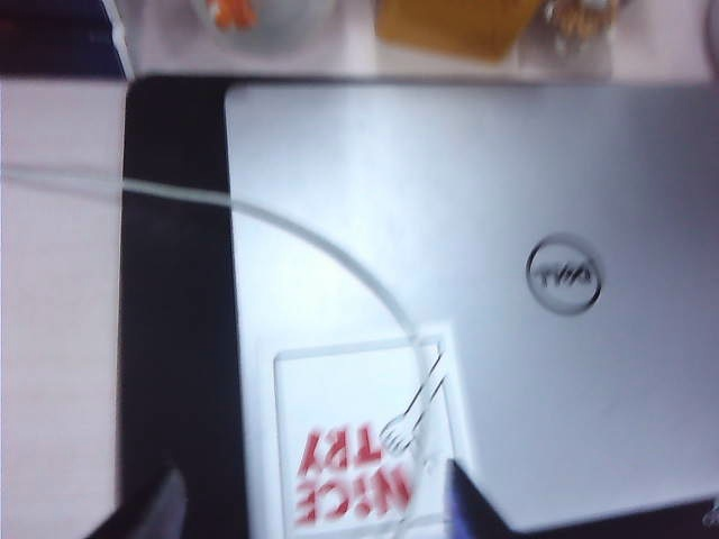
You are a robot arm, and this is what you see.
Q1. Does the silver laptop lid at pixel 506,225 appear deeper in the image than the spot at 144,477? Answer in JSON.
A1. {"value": true}

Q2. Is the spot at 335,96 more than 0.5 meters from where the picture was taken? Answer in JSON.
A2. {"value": false}

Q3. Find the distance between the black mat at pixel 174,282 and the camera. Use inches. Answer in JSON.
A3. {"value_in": 9.8}

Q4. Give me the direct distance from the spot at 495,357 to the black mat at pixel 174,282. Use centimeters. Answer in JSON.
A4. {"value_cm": 15.8}

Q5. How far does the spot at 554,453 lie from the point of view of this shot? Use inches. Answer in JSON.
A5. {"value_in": 9.2}

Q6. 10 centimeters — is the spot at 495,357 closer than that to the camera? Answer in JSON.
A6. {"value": false}

